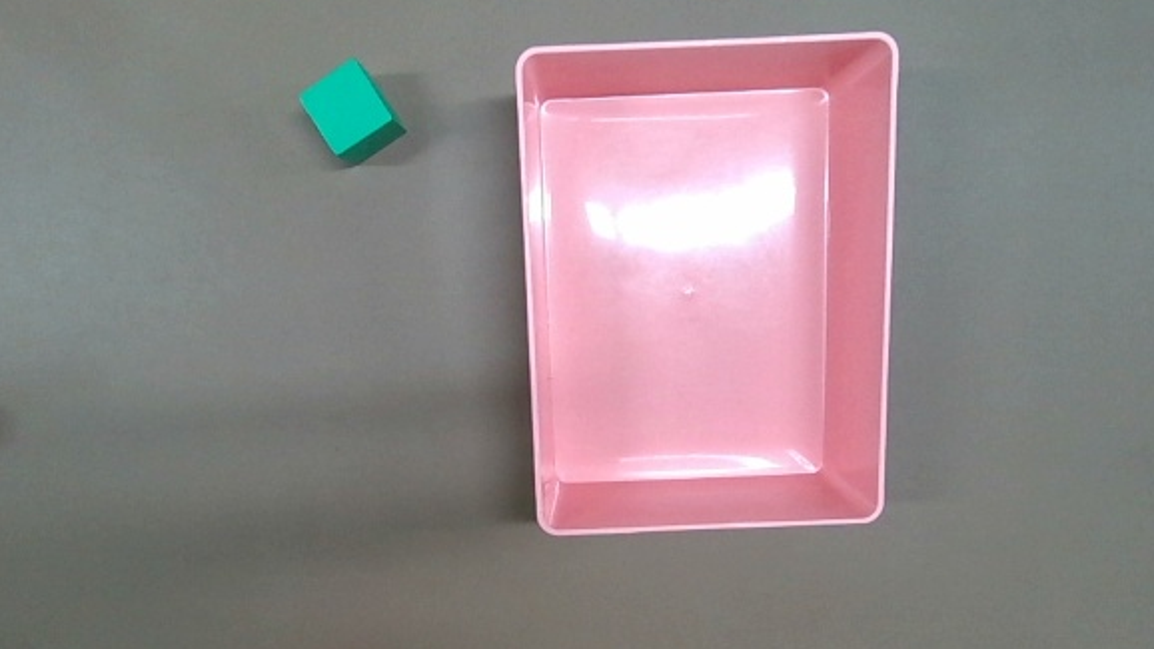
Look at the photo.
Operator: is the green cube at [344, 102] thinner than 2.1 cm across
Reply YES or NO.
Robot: NO.
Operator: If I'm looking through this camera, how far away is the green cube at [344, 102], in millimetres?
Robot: 532 mm.
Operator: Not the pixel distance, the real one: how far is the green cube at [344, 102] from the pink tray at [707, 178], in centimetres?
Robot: 26.9 cm.
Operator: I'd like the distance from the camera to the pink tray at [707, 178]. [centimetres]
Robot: 58.4 cm.
